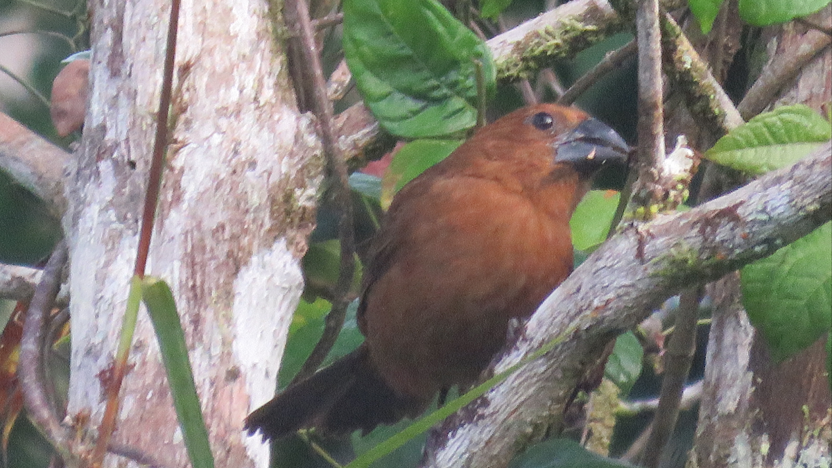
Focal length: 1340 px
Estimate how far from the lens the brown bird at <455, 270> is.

16.3 inches

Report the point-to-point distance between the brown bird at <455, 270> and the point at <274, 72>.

3.4 inches

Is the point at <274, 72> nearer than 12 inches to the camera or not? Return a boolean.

false

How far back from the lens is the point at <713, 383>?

16.5 inches

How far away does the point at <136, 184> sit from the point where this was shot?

15.5 inches

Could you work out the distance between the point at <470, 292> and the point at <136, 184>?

4.2 inches

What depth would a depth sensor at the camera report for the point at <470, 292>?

16.2 inches

